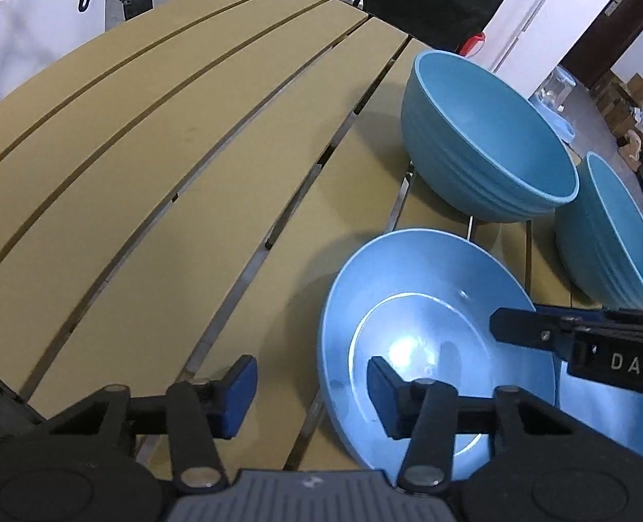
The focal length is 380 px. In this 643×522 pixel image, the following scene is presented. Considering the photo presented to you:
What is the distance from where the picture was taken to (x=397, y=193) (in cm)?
25.8

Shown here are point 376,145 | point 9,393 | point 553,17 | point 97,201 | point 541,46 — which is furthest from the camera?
point 541,46

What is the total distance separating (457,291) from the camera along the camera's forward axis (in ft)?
0.685

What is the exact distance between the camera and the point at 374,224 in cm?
23.7

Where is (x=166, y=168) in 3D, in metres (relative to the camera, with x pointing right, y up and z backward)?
(-0.090, 0.055, -0.206)

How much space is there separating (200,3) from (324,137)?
0.232 metres

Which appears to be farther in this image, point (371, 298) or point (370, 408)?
point (371, 298)

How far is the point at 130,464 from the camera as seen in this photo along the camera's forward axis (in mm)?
54

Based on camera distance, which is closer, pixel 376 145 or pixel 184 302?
pixel 184 302

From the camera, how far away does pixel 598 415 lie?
0.218 m

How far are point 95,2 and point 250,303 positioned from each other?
1.014m

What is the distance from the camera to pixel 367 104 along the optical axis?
304 mm

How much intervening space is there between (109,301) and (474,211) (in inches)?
8.74

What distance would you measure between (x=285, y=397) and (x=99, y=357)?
8.7 centimetres

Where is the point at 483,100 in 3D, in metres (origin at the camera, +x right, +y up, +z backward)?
(0.138, 0.138, -0.286)

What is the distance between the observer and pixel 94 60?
0.234 m

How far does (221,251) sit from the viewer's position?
192 millimetres

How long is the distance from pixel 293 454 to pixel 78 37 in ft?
3.484

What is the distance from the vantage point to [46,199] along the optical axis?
17.0cm

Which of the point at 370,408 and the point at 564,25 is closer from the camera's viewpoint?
the point at 370,408

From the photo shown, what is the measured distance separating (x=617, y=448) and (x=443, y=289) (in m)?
0.158

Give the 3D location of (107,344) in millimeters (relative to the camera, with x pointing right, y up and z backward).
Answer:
(-95, -37, -149)

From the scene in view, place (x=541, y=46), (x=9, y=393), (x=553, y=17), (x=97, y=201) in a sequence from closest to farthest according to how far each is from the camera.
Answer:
(x=9, y=393), (x=97, y=201), (x=553, y=17), (x=541, y=46)
